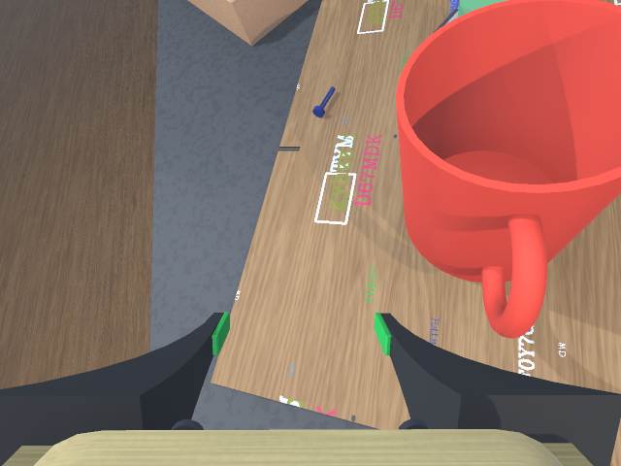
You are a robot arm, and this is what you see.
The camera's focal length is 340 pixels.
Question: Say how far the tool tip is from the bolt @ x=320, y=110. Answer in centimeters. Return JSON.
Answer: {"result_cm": 19.8}

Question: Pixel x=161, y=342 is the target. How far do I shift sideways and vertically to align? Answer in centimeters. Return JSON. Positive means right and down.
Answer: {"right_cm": -9.9, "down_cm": 6.9}

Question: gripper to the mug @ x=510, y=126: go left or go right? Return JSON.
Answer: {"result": "right"}

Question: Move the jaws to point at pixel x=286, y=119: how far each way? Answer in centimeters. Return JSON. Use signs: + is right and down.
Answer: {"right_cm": -1.4, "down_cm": -8.8}

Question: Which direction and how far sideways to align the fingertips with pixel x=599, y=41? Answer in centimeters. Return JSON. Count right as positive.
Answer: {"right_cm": 11.6}

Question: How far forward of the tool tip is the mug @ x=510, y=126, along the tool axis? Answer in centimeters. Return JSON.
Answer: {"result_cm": 9.4}

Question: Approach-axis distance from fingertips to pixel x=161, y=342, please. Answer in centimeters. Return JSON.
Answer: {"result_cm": 11.1}

